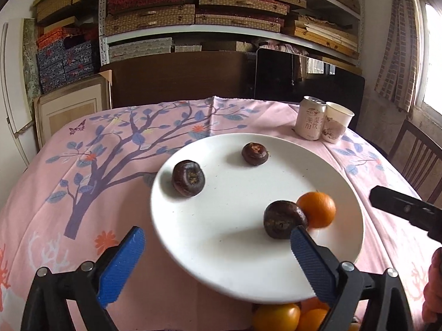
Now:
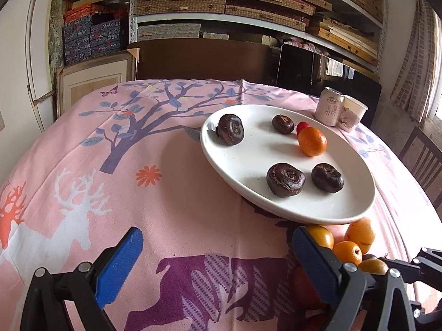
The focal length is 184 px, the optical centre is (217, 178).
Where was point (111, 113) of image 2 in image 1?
[75, 157]
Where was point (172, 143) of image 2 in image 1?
[129, 198]
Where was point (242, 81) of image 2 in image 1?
[214, 98]
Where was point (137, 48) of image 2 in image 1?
[109, 70]
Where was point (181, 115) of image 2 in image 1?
[142, 156]
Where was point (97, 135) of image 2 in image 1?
[61, 189]
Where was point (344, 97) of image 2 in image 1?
[326, 106]
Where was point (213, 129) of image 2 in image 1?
[168, 179]
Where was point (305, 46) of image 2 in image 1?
[282, 48]
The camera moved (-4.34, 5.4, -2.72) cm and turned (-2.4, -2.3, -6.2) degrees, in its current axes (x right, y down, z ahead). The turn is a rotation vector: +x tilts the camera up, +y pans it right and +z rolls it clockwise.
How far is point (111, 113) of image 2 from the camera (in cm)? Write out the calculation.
Same point in image 1: (75, 157)
Lens distortion: too large to triangulate
Estimated depth ≈ 32.1 cm
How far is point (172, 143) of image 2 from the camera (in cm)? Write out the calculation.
Same point in image 1: (129, 198)
Lens distortion: too large to triangulate
Estimated depth ≈ 25.1 cm
